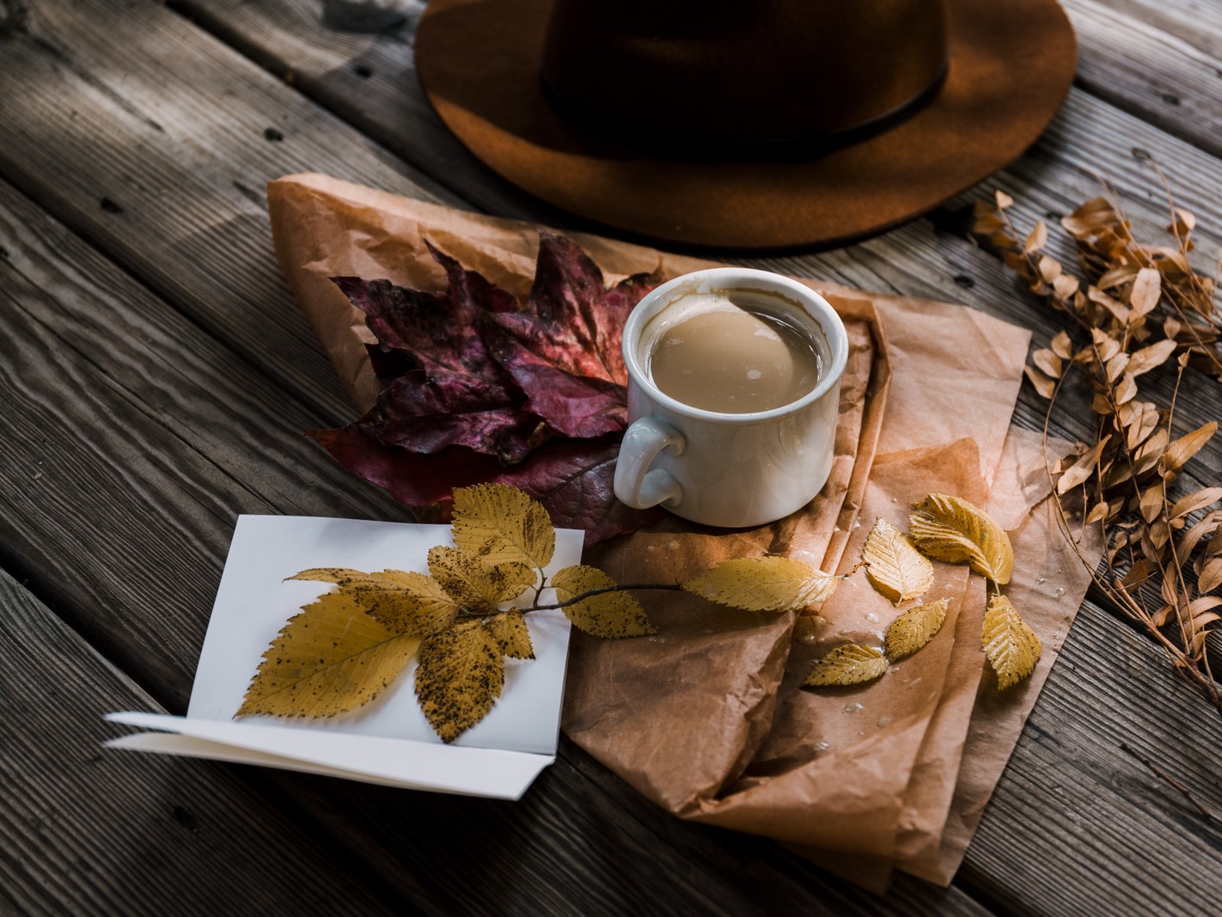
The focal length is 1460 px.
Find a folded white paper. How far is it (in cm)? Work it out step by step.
Position in the image: (395, 710)
Opposite edges: (205, 644), (556, 710)
Apparent size = √((556 − 205)² + (710 − 644)²) = 357 px
Actual size ≈ 12.7 cm
Depth = focal length × actual size ÷ apparent size = 1460 × 12.7 ÷ 357 = 51.9 cm
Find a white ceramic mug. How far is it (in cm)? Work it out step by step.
Position in the image: (729, 442)
Opposite edges: (685, 516), (795, 282)
Apparent size = √((795 − 685)² + (516 − 282)²) = 259 px
Actual size ≈ 9.7 cm
Depth = focal length × actual size ÷ apparent size = 1460 × 9.7 ÷ 259 = 54.7 cm
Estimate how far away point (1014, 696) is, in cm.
53.6
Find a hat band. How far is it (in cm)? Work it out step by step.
Position in the image: (732, 144)
Opposite edges: (572, 128), (938, 92)
Apparent size = √((938 − 572)² + (128 − 92)²) = 368 px
Actual size ≈ 18.3 cm
Depth = focal length × actual size ÷ apparent size = 1460 × 18.3 ÷ 368 = 72.6 cm
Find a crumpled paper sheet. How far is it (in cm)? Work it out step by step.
Position in the image: (753, 664)
Opposite edges: (302, 174), (1000, 769)
Apparent size = √((1000 − 302)² + (769 − 174)²) = 917 px
Actual size ≈ 34.3 cm
Depth = focal length × actual size ÷ apparent size = 1460 × 34.3 ÷ 917 = 54.6 cm
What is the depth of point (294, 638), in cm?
52.1
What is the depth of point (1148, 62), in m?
0.802
